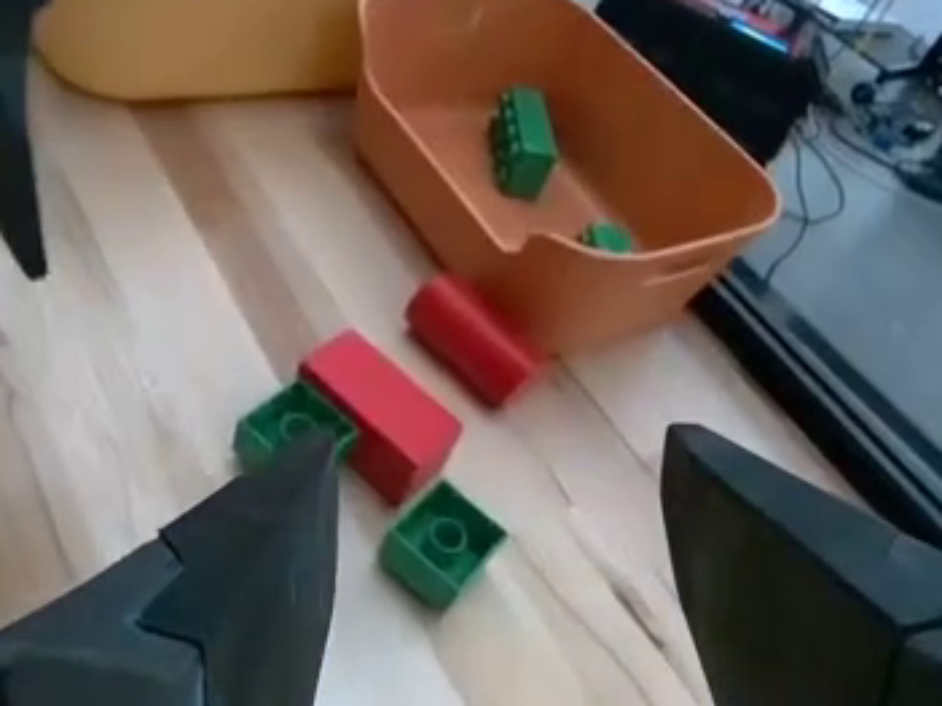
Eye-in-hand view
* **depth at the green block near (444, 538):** 310 millimeters
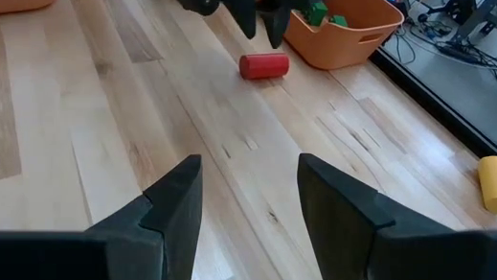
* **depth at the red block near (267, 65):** 392 millimeters
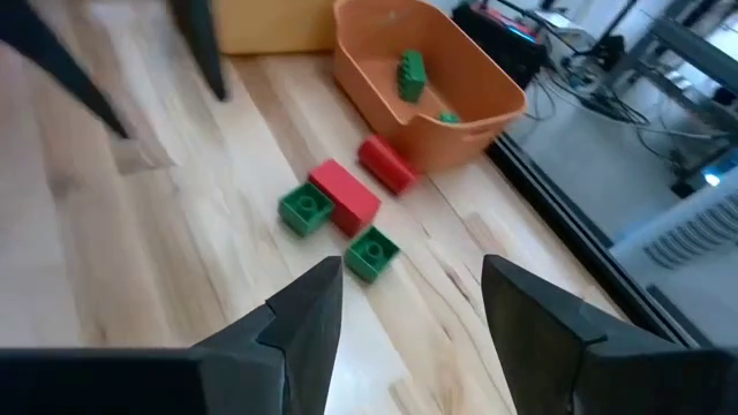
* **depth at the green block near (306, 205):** 309 millimeters
